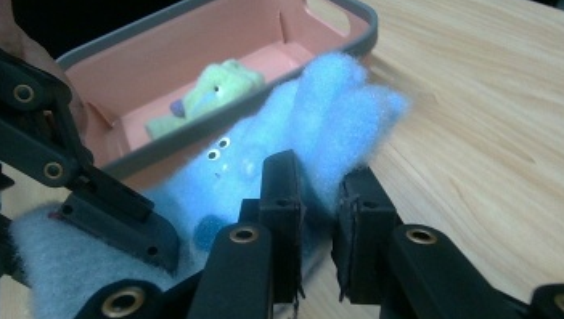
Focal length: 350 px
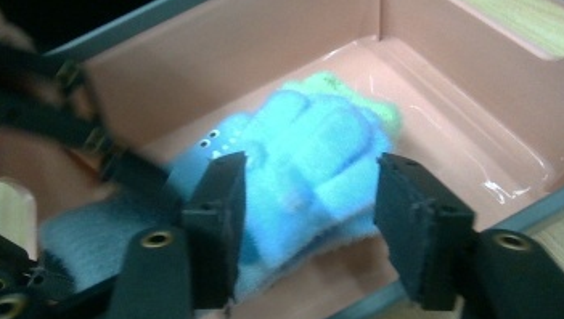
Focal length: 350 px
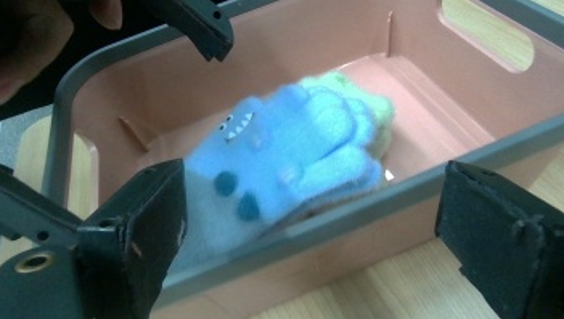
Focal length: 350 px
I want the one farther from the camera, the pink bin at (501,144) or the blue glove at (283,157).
the blue glove
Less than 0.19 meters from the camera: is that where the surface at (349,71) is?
no
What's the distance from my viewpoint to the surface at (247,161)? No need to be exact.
around 0.19 meters
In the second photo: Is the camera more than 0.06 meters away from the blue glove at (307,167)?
yes
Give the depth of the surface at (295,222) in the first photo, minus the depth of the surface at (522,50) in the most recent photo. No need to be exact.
-0.22 meters
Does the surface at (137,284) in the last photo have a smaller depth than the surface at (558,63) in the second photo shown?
yes
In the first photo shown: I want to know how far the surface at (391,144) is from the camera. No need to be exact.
around 0.30 meters
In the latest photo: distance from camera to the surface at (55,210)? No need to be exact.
around 0.11 meters
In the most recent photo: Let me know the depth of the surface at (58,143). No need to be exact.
around 0.19 meters
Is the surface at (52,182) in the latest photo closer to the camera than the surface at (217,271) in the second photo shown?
no
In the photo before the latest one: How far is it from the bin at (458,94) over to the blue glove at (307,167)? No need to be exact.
around 0.14 meters
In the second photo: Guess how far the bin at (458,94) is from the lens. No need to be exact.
around 0.22 meters
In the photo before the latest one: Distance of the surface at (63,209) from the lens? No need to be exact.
around 0.20 meters
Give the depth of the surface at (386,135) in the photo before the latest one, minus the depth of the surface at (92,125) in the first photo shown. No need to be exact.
-0.21 meters
